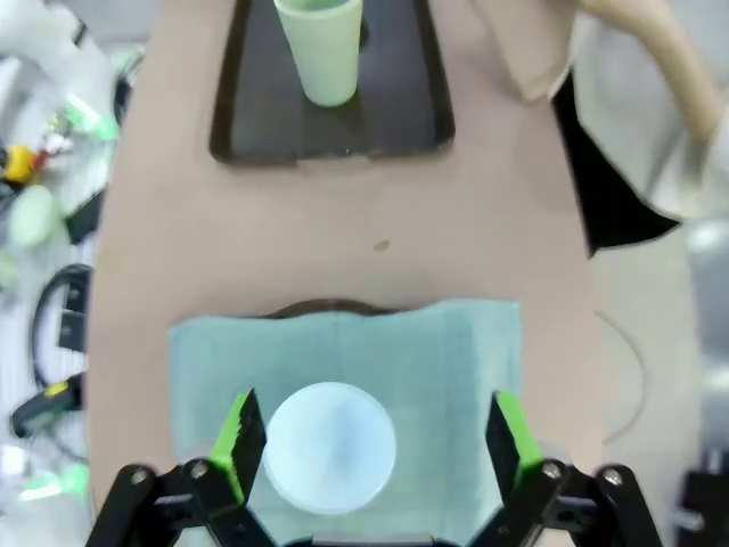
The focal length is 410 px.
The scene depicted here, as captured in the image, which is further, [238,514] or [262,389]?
[262,389]

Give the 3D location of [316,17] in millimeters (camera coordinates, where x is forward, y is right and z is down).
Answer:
(320, -49, -240)

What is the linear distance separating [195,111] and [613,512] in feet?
1.864

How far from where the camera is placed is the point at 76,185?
2.016ft

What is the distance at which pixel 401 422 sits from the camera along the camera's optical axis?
382 millimetres

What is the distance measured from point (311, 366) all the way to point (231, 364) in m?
0.080

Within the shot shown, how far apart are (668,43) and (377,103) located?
0.338 m

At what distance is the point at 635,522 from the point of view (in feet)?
0.216

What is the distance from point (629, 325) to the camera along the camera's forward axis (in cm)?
125.1

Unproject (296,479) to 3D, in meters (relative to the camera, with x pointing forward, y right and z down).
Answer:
(0.326, -0.063, 0.169)

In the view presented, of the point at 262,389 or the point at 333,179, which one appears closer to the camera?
the point at 262,389

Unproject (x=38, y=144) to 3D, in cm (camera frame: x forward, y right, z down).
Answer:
(60.6, -66.9, -28.0)

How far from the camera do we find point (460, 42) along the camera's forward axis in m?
0.496

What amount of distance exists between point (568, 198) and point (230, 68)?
1.512 ft

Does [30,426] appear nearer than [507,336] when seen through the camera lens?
No

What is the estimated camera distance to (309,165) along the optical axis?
45.5cm

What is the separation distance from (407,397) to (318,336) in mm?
104

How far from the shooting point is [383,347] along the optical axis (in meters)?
0.394

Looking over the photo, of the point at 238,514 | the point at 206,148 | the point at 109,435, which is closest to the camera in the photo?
the point at 238,514

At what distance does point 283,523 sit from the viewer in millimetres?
361

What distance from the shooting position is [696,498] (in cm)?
112.0

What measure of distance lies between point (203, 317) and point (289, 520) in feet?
0.731

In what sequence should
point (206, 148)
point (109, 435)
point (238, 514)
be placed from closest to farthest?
point (238, 514), point (109, 435), point (206, 148)
